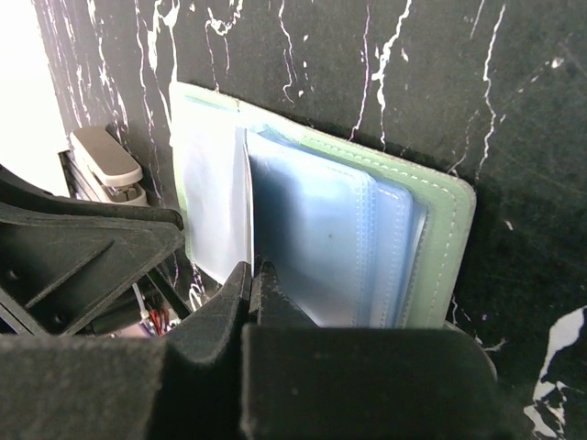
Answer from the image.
How much more distant from the viewpoint is the point at column 160, row 220 than the point at column 446, row 311?
Estimated 12.0 centimetres.
Give an estimate of the distance between the point at column 446, row 311 and the point at column 35, row 121.
It's about 60.9 centimetres.
Given the point at column 149, row 285 and the point at column 42, row 142, return the one farther from the camera.
It's the point at column 42, row 142.
From where the camera is, is the point at column 171, row 272 the more distant one compared to the point at column 35, row 121? Yes or no?
No.
camera to the point at column 487, row 235 distance pls
Looks like 9.5 centimetres.
Could you work out the distance between the point at column 160, row 220 and the point at column 171, row 272?
I get 10.3 centimetres.
